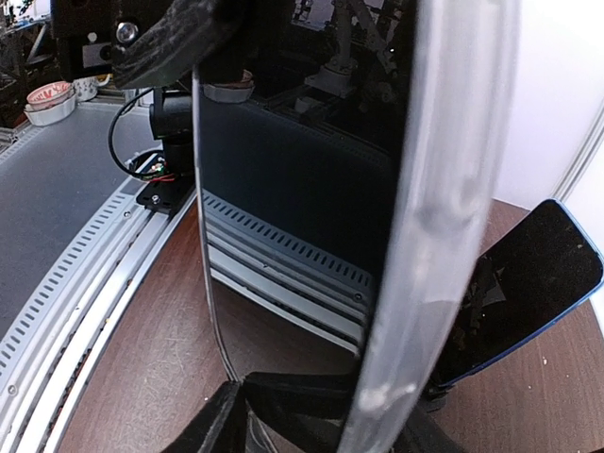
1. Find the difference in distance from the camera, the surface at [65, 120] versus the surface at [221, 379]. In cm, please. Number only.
29.9
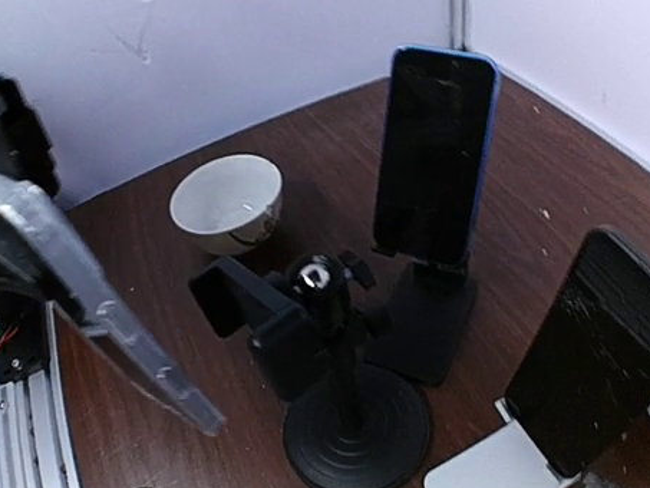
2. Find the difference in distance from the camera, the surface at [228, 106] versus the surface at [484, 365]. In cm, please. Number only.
34.1
